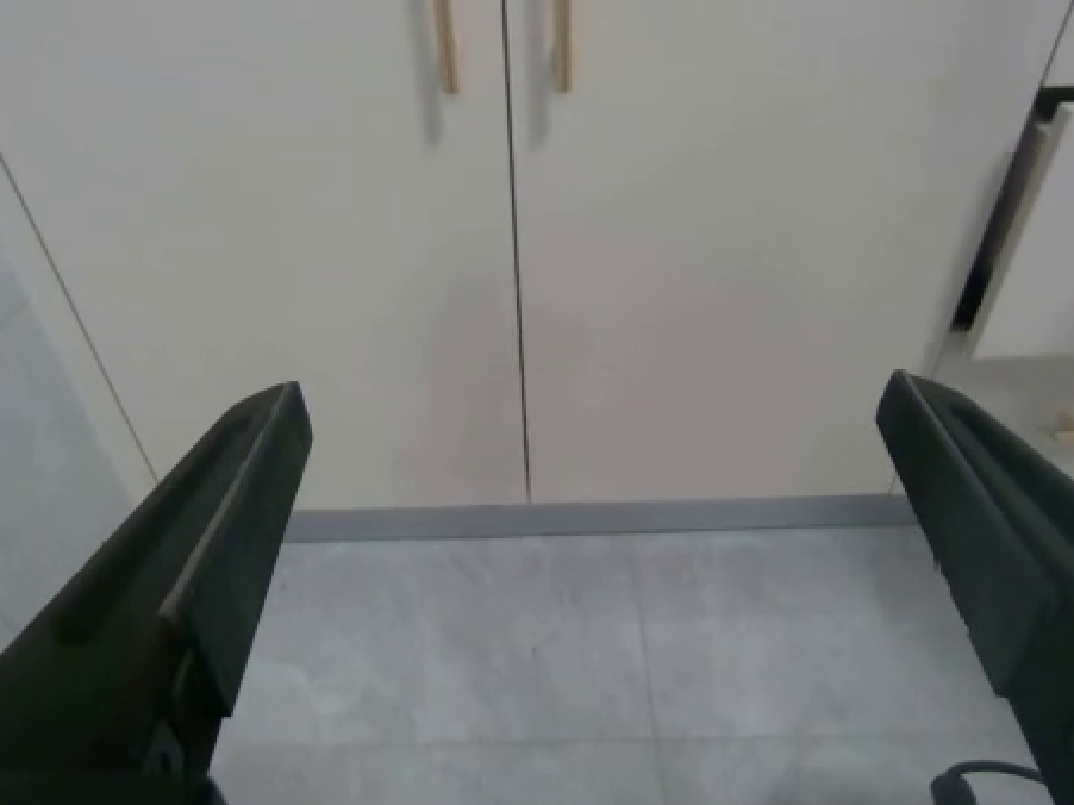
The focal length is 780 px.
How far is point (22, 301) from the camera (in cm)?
67.7
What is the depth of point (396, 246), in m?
0.681
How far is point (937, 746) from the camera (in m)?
0.815
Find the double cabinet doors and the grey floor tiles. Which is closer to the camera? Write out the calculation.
Double cabinet doors: pixel (494, 194), depth: about 65.3 cm
Grey floor tiles: pixel (567, 644), depth: about 90.6 cm
Compare the depths: 65.3 < 90.6
Closer to the camera: double cabinet doors
